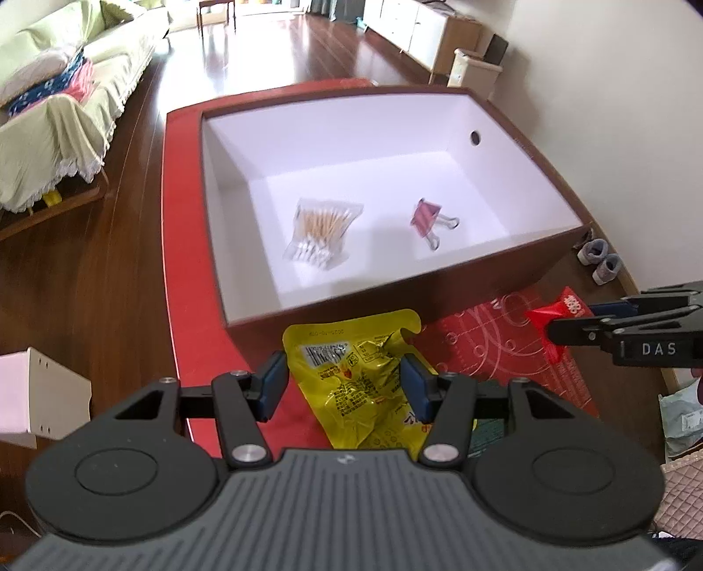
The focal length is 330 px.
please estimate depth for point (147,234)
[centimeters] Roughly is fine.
About 111 cm.

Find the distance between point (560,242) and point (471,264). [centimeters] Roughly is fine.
About 12 cm.

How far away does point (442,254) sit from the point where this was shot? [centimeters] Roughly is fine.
About 36 cm.

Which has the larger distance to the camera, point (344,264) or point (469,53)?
Point (469,53).

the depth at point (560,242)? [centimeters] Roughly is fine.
About 26 cm.

